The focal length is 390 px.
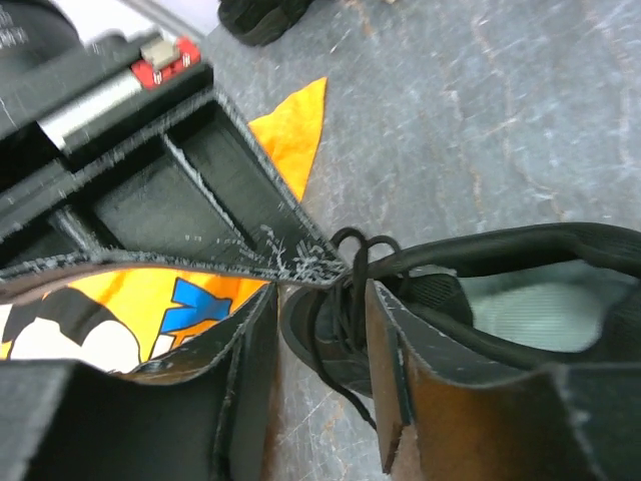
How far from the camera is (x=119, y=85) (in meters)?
0.110

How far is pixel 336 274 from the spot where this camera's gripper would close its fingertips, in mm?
8

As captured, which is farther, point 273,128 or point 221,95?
point 273,128

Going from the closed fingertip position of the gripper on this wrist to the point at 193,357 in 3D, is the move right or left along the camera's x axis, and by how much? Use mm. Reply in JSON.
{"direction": "left", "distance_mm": 25}

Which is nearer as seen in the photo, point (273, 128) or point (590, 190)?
point (590, 190)

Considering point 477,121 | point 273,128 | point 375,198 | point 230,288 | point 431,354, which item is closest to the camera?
point 431,354

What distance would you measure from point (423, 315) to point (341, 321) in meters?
0.077

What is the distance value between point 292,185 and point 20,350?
1.099ft

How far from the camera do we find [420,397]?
0.062 metres

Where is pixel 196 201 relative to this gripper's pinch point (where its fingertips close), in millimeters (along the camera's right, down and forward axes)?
(-43, -32, -14)

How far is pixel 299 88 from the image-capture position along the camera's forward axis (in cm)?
49.2

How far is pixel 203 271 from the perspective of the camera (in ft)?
0.440

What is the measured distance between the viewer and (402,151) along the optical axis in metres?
0.357

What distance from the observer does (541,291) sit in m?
0.210

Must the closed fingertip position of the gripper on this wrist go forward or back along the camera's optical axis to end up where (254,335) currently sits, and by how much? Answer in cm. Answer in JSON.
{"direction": "back", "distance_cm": 5.4}

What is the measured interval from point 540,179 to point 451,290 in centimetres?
13.1

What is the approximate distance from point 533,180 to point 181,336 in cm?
32.6

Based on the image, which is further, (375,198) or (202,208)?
(375,198)

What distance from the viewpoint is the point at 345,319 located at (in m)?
0.251

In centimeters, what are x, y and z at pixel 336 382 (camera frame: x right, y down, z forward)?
(0.7, 10.7, 29.9)

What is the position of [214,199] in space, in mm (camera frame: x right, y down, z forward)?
(-38, -14, 133)

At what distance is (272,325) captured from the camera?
0.398 ft

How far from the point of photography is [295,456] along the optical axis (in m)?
0.355

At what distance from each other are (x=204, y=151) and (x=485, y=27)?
30.0cm

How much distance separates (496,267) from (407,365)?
153mm

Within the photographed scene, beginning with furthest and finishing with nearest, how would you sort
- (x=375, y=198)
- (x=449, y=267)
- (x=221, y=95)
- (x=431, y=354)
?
(x=375, y=198)
(x=449, y=267)
(x=221, y=95)
(x=431, y=354)

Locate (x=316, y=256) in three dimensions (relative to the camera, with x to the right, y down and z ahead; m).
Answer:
(-0.003, 0.005, 0.147)
